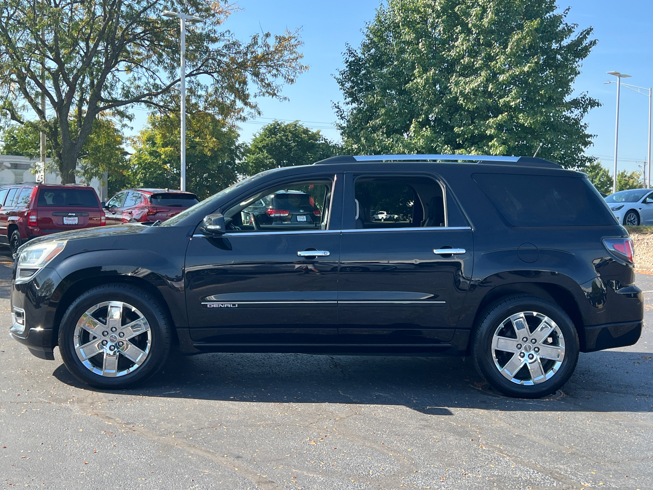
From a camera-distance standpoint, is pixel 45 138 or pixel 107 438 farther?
pixel 45 138

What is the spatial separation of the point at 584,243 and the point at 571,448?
69.6 inches

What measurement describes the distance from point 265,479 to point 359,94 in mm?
25273

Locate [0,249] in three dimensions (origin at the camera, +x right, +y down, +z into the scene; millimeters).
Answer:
(-9353, 125, 17600)

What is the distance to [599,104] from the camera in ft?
81.0

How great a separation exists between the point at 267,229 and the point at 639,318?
3.10m

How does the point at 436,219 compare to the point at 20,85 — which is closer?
the point at 436,219

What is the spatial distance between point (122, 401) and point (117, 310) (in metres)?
0.70

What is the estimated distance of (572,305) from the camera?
4995 millimetres

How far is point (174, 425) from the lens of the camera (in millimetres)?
4064

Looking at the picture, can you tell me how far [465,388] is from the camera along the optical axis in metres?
5.09

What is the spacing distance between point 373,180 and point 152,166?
56705 millimetres

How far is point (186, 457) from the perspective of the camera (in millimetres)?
3538

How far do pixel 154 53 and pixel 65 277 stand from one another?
22517 millimetres

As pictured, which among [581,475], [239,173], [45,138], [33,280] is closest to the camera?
[581,475]

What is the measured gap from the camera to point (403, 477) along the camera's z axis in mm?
3333

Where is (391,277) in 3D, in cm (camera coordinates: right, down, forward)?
(50, 25, 472)

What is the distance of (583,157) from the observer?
24.8 metres

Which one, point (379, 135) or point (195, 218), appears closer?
point (195, 218)

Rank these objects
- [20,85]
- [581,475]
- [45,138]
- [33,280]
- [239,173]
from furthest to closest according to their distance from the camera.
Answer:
[239,173] > [45,138] > [20,85] > [33,280] > [581,475]

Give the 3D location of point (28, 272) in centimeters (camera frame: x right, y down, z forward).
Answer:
(-238, 22, 492)

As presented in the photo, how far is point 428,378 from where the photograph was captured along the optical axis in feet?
17.6

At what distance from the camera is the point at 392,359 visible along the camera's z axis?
238 inches
